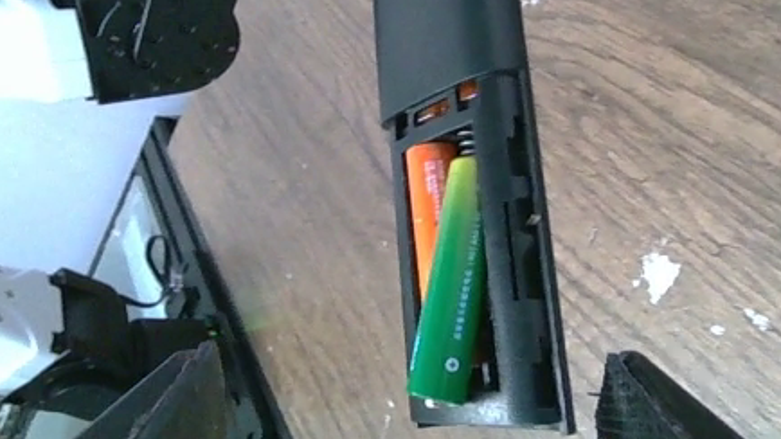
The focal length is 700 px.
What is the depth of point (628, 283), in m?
0.302
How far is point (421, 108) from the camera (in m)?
0.139
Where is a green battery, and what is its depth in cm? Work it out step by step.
Position in the image: (450, 312)
Edge pixels: (436, 399), (474, 157)
Apparent size = sqrt((474 - 436)^2 + (399 - 157)^2) = 245 px
Physical size: about 4.2 cm
Distance = focal length * physical size / apparent size = 700 * 4.2 / 245 = 12.0 cm
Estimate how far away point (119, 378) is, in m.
0.467
